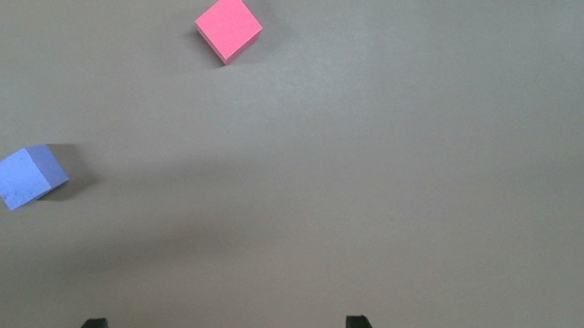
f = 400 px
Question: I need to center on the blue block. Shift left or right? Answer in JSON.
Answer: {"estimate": "left"}

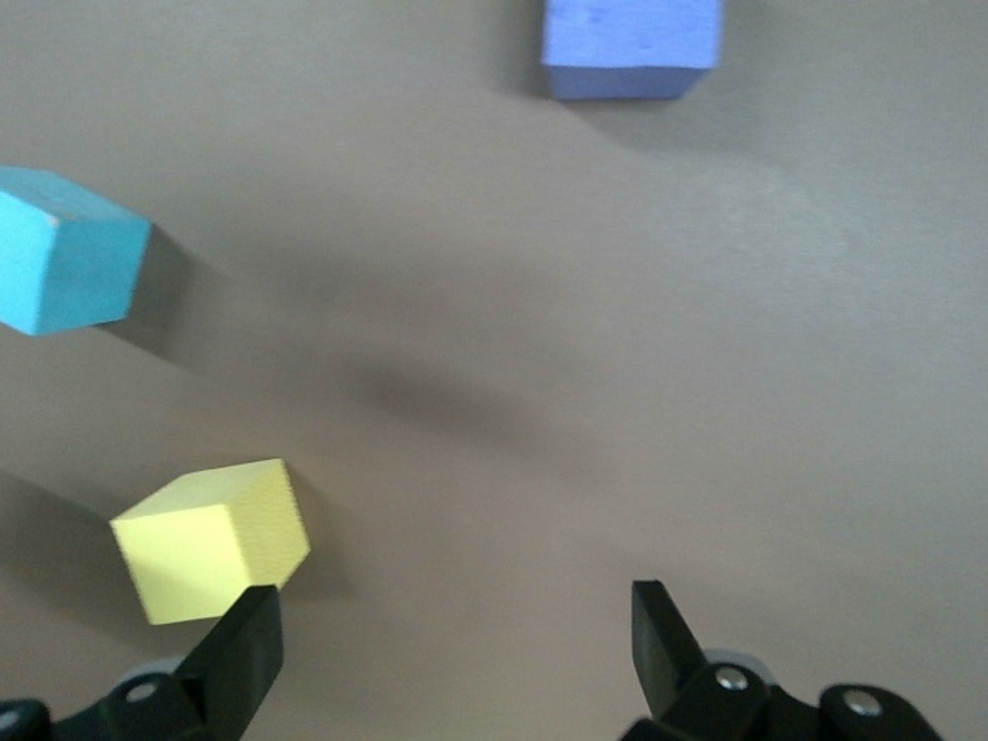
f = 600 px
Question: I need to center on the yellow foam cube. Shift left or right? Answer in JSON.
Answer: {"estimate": "left"}

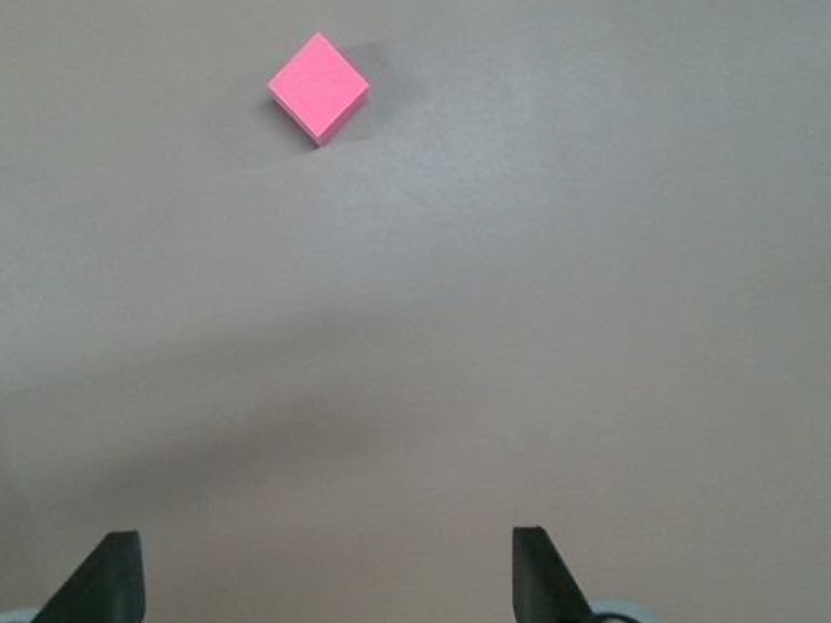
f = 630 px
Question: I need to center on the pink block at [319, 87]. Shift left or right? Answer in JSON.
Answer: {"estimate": "left"}

